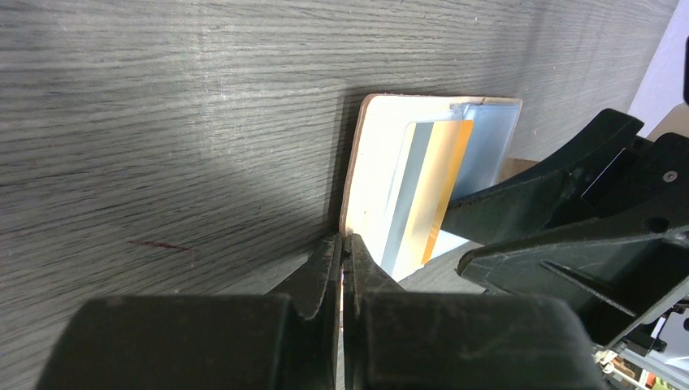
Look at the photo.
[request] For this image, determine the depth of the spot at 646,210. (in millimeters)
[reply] 150 mm.
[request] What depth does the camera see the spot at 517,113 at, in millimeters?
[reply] 221 mm.
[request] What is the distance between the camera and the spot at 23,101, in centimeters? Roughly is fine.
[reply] 7 cm.
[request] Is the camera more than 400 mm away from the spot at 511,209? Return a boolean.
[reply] False
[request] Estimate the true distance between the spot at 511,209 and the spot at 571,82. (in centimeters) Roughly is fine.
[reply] 18 cm.
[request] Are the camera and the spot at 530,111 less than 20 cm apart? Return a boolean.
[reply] False
